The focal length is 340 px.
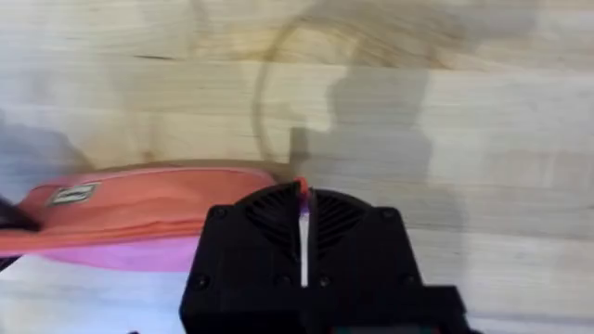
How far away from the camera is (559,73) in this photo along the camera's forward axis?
26.0cm

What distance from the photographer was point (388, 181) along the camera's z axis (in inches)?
11.54

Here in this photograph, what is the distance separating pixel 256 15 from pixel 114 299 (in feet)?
1.019

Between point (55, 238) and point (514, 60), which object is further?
point (514, 60)

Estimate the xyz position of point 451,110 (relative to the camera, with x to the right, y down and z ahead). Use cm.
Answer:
(12.1, -4.1, 27.3)

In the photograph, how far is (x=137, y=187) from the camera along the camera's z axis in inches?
10.63

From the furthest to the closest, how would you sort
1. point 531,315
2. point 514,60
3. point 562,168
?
point 531,315 → point 562,168 → point 514,60

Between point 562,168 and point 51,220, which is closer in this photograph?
point 51,220

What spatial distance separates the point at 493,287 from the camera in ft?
1.036

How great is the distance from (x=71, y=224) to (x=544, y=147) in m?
0.373

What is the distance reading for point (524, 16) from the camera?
250mm

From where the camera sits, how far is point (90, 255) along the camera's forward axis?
0.281 meters

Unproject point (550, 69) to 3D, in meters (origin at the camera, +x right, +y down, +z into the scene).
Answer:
(0.191, -0.071, 0.259)

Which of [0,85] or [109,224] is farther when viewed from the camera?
[0,85]

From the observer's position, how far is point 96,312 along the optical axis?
0.354 m

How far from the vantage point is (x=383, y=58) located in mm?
266

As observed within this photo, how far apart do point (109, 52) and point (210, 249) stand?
0.220m

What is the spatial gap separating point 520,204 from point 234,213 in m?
0.255

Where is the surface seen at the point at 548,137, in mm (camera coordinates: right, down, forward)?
(200, -20, 274)

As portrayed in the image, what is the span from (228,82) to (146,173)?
102mm

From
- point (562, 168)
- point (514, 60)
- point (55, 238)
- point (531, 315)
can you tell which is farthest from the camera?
point (531, 315)

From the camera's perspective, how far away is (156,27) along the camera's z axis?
0.270m
